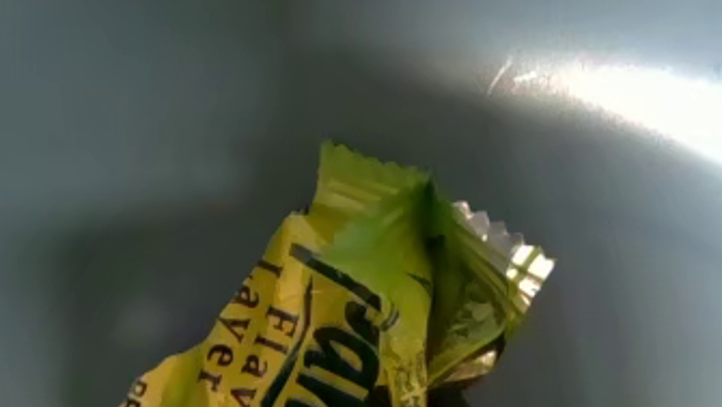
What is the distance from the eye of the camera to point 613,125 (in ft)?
0.335

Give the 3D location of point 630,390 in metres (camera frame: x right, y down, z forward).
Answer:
(0.040, 0.027, 0.101)

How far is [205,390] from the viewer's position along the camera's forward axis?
0.098 m

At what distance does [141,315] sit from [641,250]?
0.252 ft

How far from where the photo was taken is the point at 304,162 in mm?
113

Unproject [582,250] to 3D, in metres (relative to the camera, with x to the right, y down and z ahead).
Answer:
(0.034, 0.007, 0.105)

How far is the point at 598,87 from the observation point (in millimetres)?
101

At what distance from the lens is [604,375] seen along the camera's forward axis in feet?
0.334

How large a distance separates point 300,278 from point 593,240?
0.044 metres

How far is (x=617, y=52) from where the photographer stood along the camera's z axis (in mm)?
99

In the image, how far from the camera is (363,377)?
9.6 centimetres

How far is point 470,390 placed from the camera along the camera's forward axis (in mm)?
102

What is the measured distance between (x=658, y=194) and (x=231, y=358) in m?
0.066

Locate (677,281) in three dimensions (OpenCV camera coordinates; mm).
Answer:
(47, 12, 102)

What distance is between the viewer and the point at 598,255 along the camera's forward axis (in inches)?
4.08
